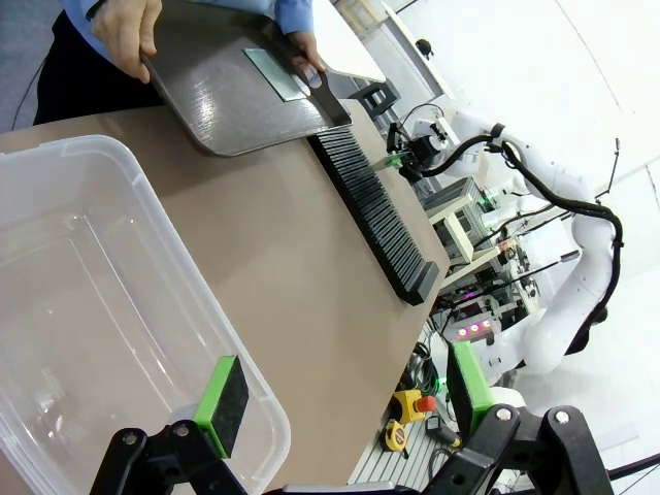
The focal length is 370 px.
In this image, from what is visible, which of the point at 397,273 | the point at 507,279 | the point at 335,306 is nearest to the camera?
the point at 335,306

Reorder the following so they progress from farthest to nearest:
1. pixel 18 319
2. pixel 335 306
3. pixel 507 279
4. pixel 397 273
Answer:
pixel 507 279
pixel 397 273
pixel 335 306
pixel 18 319

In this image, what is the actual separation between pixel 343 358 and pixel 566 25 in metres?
4.228

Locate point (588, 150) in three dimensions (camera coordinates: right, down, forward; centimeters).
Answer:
(281.6, -112.3, 329.1)

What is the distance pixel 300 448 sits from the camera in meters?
0.429

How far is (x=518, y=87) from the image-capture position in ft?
11.045

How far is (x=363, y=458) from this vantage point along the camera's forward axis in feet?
2.284

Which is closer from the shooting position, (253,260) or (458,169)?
(253,260)

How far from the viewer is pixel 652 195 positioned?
10.160 feet

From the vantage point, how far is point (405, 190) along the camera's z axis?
108.6cm

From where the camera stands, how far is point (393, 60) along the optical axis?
363.7 centimetres

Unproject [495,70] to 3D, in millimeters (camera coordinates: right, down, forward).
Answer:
(1762, -1944, 3392)

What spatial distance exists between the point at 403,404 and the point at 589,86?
4.017 meters

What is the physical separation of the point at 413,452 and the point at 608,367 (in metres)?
3.504

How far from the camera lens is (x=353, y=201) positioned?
767 mm

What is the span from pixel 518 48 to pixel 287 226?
3929 mm

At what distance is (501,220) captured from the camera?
2566mm

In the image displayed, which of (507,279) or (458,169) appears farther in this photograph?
(507,279)

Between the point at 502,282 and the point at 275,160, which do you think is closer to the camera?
the point at 275,160

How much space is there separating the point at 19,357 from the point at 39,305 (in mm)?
53

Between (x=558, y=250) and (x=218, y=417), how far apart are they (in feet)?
8.803

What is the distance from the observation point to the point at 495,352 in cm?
93.1

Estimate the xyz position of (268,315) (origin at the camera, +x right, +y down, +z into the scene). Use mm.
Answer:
(-82, 82, 488)
